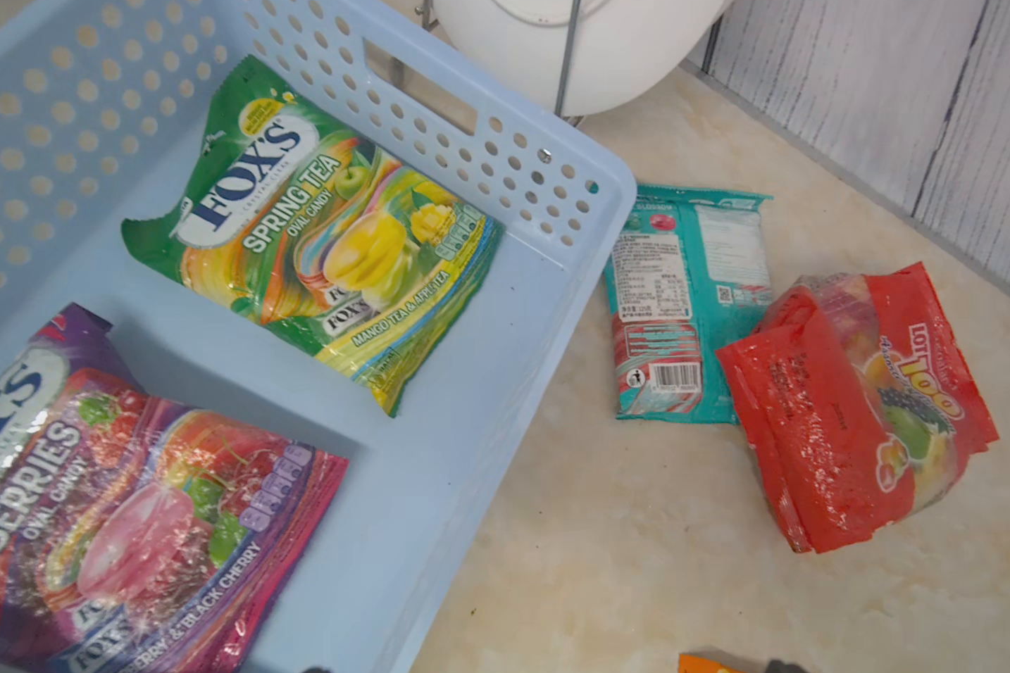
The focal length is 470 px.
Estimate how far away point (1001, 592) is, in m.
0.34
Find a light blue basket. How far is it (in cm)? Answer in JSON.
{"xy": [49, 139], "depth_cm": 21.1}
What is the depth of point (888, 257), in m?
0.39
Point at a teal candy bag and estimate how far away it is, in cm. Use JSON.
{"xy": [687, 277], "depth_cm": 31.2}
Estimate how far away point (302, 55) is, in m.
0.27
